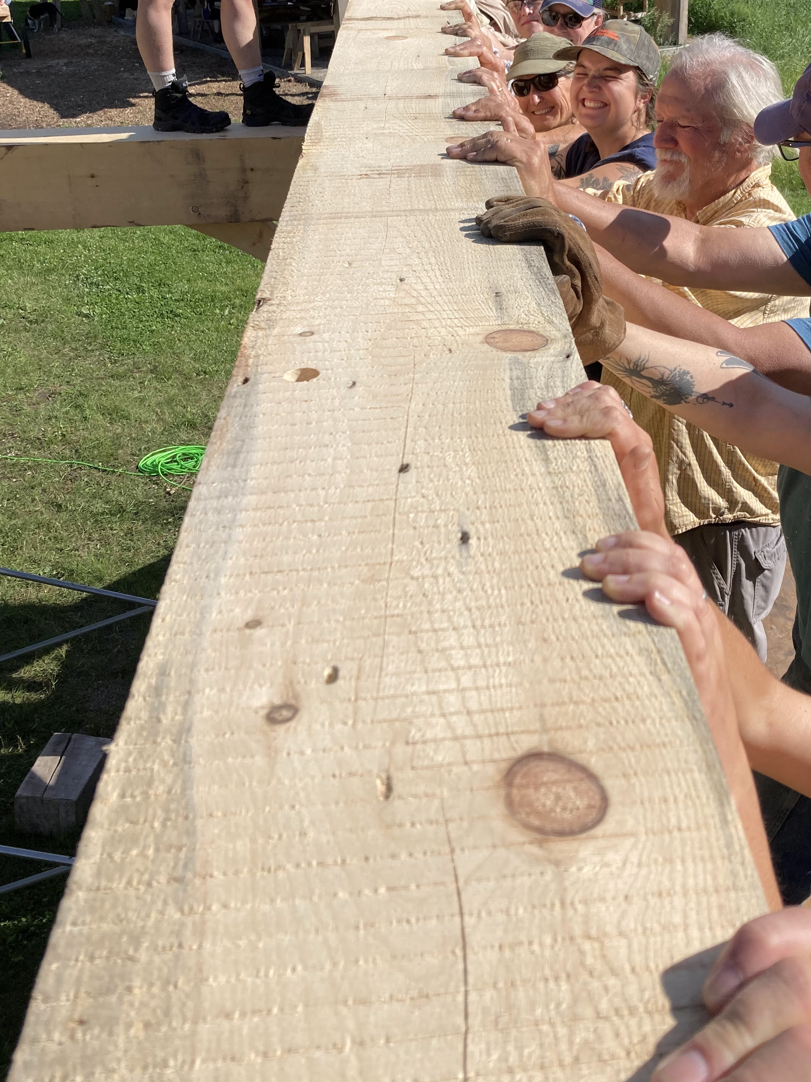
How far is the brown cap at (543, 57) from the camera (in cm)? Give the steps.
Opposite edges: (507, 71), (572, 71)
True size ~ 16.6 cm
Apparent size = 572 - 507 = 65 px
Focal length ~ 1250 px
Depth = focal length * true size / apparent size = 1250 * 16.6 / 65 = 319.2 cm
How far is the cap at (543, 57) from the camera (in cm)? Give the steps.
Opposite edges: (506, 74), (572, 68)
True size ~ 17.0 cm
Apparent size = sqrt((572 - 506)**2 + (74 - 68)**2) = 66 px
Depth = focal length * true size / apparent size = 1250 * 17.0 / 66 = 322.0 cm
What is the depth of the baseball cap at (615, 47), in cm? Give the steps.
Opposite edges: (554, 52), (656, 79)
True size ~ 23.1 cm
Apparent size = sqrt((656 - 554)**2 + (79 - 52)**2) = 106 px
Depth = focal length * true size / apparent size = 1250 * 23.1 / 106 = 272.4 cm
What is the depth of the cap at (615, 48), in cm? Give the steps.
Opposite edges: (554, 52), (657, 79)
True size ~ 23.1 cm
Apparent size = sqrt((657 - 554)**2 + (79 - 52)**2) = 106 px
Depth = focal length * true size / apparent size = 1250 * 23.1 / 106 = 272.4 cm
